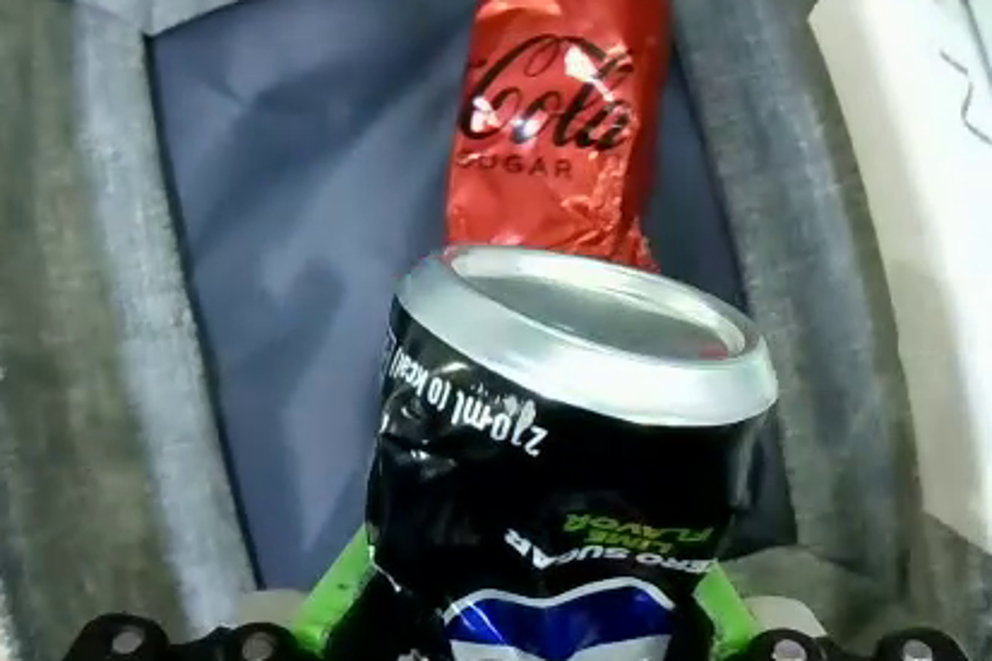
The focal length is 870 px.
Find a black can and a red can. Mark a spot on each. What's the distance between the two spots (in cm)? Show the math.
Black can: pixel (565, 484), depth ≈ 10.5 cm
Red can: pixel (553, 97), depth ≈ 20.6 cm
Difference across the image ≈ 7.5 cm
Depth difference = 20.6 − 10.5 = 10.1 cm
Total distance = √(difference across the image² + depth difference²) = √(7.5² + 10.1²) = 12.6 cm
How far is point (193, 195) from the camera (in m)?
0.270
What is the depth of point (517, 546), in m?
0.109
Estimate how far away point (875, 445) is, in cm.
22.0
